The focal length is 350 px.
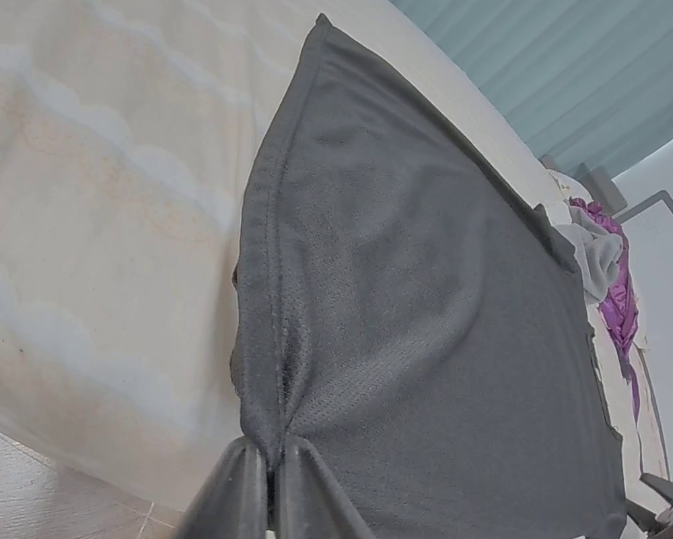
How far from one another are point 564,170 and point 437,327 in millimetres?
2108

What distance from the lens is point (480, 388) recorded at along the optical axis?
0.705 feet

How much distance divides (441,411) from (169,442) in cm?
13.6

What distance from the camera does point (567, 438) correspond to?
0.923 feet

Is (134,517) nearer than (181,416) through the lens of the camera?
No

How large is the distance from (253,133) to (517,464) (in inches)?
10.44

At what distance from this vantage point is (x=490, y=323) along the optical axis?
0.263 m

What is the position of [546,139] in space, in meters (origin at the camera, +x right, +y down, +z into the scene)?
(1.126, -0.666, 1.674)

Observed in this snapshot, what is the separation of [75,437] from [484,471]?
0.207 metres

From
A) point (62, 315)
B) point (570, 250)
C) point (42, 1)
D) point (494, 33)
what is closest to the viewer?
point (62, 315)

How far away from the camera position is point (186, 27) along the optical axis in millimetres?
178

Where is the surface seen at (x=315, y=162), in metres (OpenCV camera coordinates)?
(-0.011, -0.060, 0.193)

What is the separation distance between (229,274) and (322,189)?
8.0 centimetres

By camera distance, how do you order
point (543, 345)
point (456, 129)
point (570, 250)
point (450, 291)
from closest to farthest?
point (450, 291)
point (543, 345)
point (456, 129)
point (570, 250)

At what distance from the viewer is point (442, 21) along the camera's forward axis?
1.351 metres

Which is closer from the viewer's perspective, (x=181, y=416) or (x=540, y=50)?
(x=181, y=416)

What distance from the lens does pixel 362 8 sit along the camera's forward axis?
1.936 ft

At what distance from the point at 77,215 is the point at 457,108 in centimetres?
67.5

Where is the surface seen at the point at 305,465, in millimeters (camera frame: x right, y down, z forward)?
(-6, 44, 72)

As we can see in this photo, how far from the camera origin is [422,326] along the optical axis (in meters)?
0.186

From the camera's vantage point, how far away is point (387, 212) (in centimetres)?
21.6

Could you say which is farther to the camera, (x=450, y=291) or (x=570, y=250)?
(x=570, y=250)

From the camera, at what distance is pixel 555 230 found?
21.12 inches
